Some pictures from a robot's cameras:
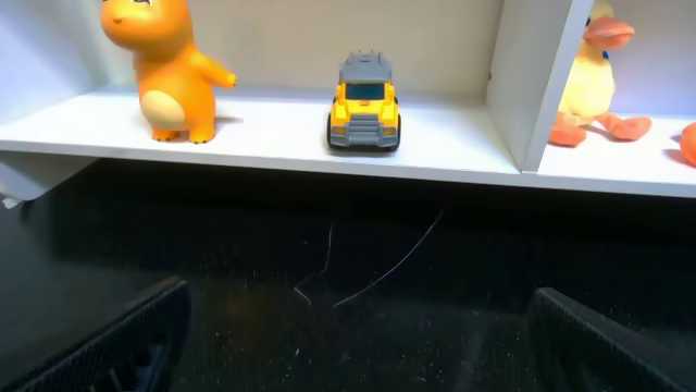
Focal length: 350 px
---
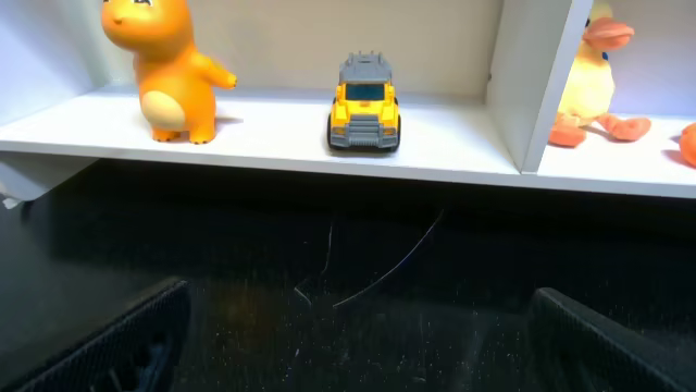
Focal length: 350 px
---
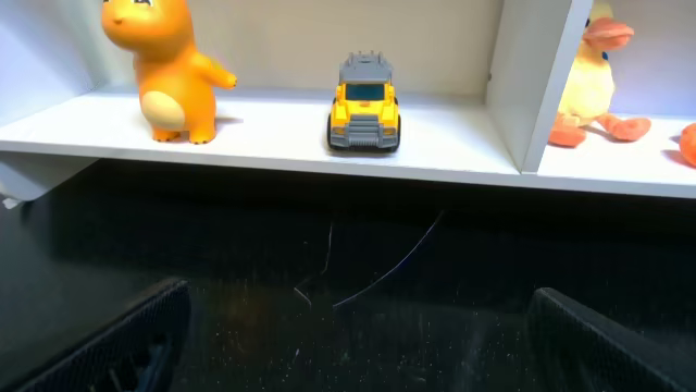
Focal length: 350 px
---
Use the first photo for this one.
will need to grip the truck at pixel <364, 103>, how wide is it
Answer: 52 mm, roughly.
